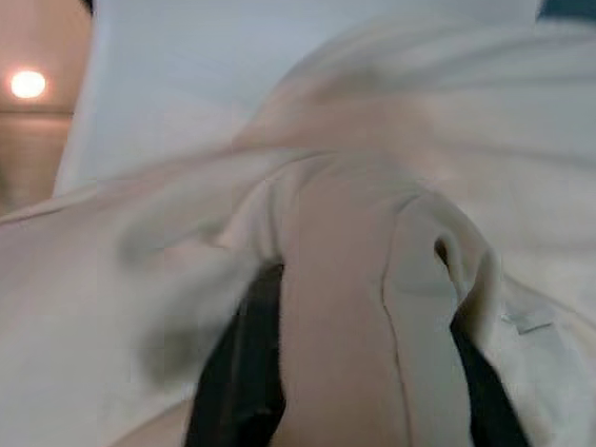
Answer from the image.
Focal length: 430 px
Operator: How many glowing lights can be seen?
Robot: There is one glowing light.
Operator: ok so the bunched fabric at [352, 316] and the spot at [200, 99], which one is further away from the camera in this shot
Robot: The spot at [200, 99].
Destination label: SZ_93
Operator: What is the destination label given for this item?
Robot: SZ_93
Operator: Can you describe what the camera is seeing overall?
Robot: Pale, cream-coloured fabric fills most of the view, gathered into folds near the middle with dark shapes on either side of the lower part. A plain whitish surface is behind it, and a brownish area is visible at the upper left. The picture is somewhat blurry.
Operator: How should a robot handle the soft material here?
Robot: Pinch a fold and lift gently.
